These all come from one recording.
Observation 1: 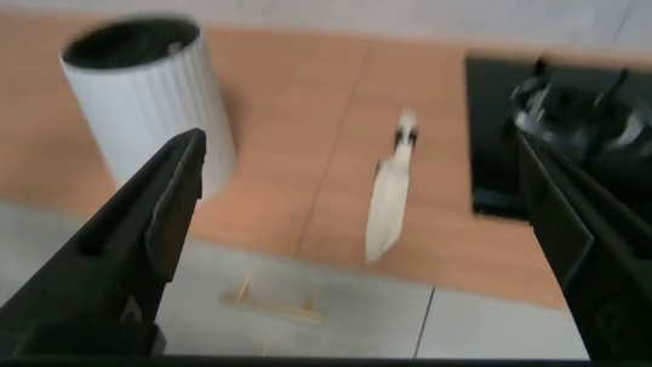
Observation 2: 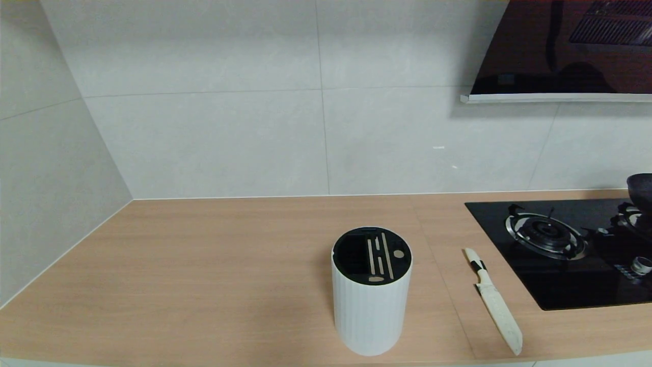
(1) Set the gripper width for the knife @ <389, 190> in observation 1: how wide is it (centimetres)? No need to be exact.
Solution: 4 cm
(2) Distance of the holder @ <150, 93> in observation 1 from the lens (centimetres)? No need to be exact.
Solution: 38 cm
